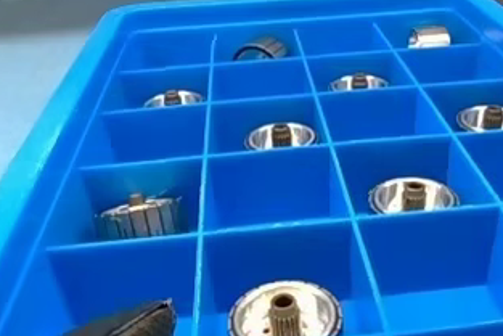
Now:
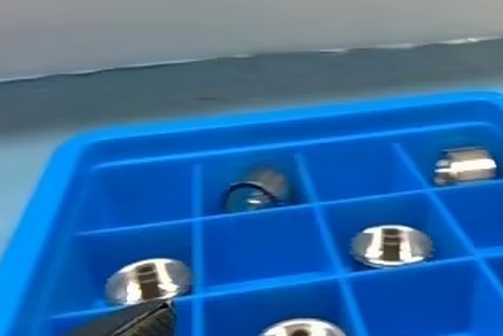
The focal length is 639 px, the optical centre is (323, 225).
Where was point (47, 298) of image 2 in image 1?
[102, 99]
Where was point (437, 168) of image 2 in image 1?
[409, 43]
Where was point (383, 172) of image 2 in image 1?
[363, 47]
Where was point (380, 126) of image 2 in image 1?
[362, 9]
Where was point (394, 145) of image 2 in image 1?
[373, 24]
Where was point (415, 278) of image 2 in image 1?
[371, 100]
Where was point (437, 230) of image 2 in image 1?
[397, 78]
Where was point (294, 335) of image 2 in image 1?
[279, 130]
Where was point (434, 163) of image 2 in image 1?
[407, 39]
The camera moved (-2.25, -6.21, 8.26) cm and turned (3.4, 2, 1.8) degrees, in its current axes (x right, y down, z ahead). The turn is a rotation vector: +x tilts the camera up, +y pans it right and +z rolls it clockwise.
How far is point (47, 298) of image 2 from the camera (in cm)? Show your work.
In image 1: (102, 99)
Lens distortion: small
With the camera's turn undone = (102, 99) rotated by (-3.4, -2, -1.8) degrees = (76, 144)
Shift in y = 144 - 298 = -154 px
Pixels from centre = 144 - 225 = -81 px
Depth = (focal length * move down - pixels from centre * move ahead) / shift = (639 * (-6.21) - (-81) * 8.26) / (-154) = (-3968.19 - (-669.06)) / (-154) = -3299.13 / (-154) = 21.4 cm
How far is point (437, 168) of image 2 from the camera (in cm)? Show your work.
In image 1: (409, 43)
Lens distortion: small
With the camera's turn undone = (409, 43) rotated by (-3.4, -2, -1.8) degrees = (380, 82)
Shift in y = 82 - 168 = -86 px
Pixels from centre = 82 - 225 = -143 px
Depth = (focal length * move down - pixels from centre * move ahead) / shift = (639 * (-6.21) - (-143) * 8.26) / (-86) = (-3968.19 - (-1181.18)) / (-86) = -2787.01 / (-86) = 32.4 cm
